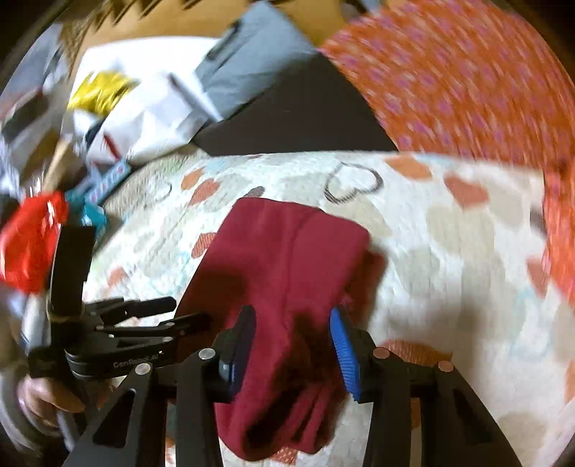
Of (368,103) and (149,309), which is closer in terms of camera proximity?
(149,309)

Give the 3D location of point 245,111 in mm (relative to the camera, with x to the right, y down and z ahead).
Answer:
(-121, -400, 518)

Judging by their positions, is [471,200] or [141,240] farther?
[141,240]

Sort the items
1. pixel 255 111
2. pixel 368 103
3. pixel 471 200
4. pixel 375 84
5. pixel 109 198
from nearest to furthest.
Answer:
pixel 471 200
pixel 375 84
pixel 368 103
pixel 255 111
pixel 109 198

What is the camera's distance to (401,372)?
0.063 m

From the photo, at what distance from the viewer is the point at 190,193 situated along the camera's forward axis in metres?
0.515

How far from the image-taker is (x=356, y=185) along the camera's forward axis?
350mm

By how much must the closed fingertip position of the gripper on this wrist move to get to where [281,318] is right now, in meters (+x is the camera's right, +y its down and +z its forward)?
(-0.007, 0.013, 0.039)

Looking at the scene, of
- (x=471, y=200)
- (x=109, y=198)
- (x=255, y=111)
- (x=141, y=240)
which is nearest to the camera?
(x=471, y=200)

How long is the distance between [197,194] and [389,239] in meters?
0.442

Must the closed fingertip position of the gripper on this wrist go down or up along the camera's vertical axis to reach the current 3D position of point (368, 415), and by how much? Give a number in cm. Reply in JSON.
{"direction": "down", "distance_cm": 10.8}

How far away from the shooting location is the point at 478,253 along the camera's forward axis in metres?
0.210

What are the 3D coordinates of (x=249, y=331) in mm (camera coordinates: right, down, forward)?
(-18, 36, 98)

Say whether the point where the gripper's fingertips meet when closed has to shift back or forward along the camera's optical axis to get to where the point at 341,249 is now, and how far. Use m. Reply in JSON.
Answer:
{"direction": "forward", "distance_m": 0.066}

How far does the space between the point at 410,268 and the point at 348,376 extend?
20.1 cm

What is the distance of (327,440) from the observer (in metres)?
0.147

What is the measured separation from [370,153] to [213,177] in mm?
386

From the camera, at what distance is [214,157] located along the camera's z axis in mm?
648

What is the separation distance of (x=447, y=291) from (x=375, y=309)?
0.089 meters

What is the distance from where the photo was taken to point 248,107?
505mm

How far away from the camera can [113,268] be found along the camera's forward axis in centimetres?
40.9

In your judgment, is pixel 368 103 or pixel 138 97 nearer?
pixel 368 103

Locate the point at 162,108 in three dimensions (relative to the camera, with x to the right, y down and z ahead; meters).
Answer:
(-0.438, -0.506, 0.548)

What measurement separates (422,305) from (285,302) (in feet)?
0.489

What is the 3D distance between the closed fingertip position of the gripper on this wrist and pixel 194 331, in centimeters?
9.7

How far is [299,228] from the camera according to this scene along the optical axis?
0.731 ft

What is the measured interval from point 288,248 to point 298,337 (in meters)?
0.087
